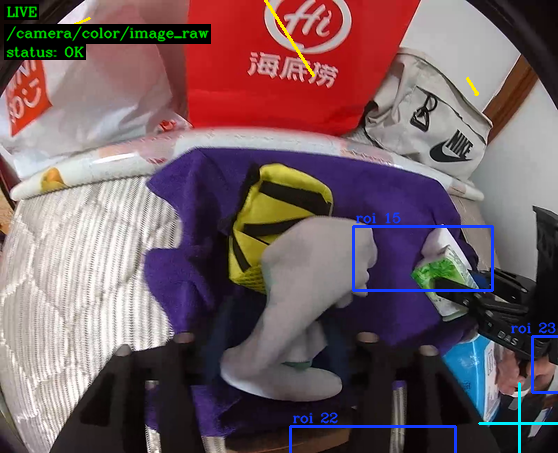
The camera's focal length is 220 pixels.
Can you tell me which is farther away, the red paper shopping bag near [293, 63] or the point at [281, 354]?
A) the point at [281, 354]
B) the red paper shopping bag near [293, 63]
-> B) the red paper shopping bag near [293, 63]
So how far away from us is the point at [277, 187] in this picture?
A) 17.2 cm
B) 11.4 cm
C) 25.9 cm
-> A) 17.2 cm
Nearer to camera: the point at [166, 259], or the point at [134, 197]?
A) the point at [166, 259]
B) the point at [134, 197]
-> A) the point at [166, 259]
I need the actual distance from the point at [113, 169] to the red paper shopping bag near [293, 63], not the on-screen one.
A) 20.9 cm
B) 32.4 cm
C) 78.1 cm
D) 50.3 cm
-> A) 20.9 cm
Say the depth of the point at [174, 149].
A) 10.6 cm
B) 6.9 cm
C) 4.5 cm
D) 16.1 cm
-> D) 16.1 cm
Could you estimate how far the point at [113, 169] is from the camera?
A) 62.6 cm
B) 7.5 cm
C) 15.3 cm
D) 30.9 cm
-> C) 15.3 cm
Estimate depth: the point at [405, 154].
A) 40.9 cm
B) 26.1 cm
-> B) 26.1 cm
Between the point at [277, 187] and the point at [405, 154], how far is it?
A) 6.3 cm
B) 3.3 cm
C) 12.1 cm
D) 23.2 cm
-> D) 23.2 cm
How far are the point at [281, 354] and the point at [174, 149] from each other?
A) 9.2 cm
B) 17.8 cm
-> B) 17.8 cm
